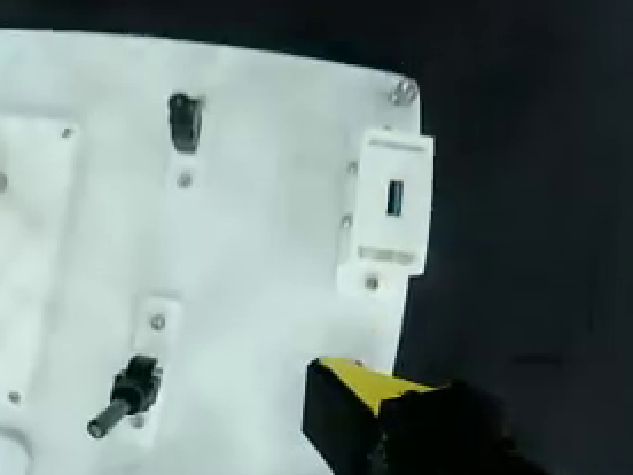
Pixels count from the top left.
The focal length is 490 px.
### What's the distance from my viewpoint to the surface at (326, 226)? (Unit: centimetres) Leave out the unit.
18.4

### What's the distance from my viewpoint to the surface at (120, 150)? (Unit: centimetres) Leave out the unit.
17.5

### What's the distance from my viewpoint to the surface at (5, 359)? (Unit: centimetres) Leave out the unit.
15.5

